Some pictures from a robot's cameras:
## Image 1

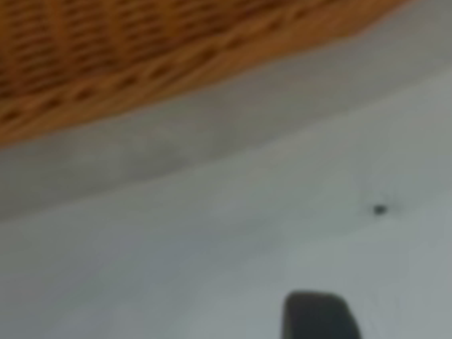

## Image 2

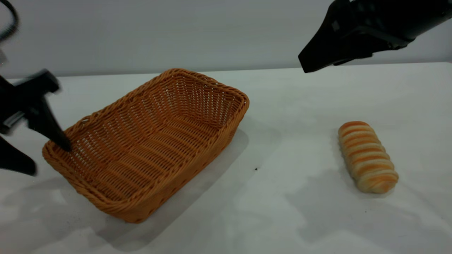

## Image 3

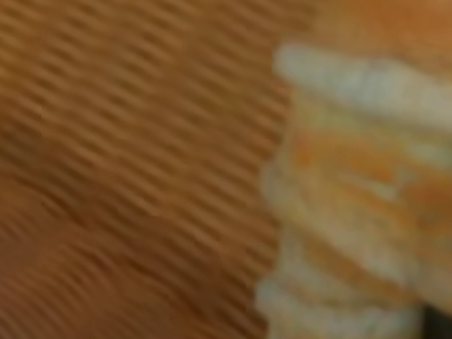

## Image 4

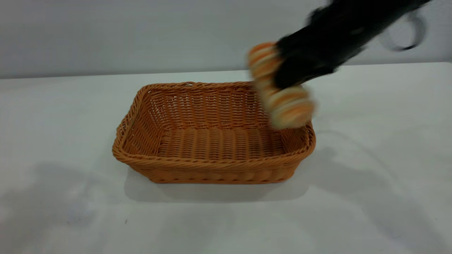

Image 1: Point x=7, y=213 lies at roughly 15.3 inches from the camera.
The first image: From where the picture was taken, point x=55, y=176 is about 15.4 inches away.
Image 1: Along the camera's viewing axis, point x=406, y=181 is 14.5 inches out.
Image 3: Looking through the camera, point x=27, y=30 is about 12.5 inches away.
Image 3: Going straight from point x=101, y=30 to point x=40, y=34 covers 0.8 inches.
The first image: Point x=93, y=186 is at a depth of 15.2 inches.
